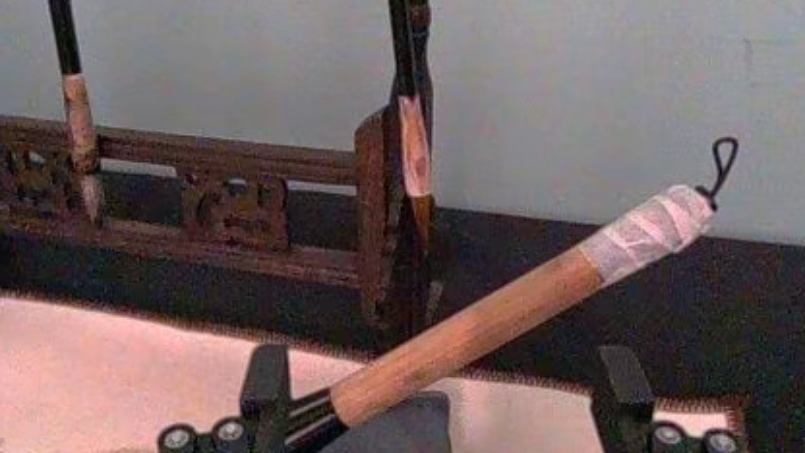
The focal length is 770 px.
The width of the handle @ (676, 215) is 1.3 cm.
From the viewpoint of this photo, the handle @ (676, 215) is 19.6 cm away.
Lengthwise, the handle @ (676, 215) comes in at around 11.6 cm.
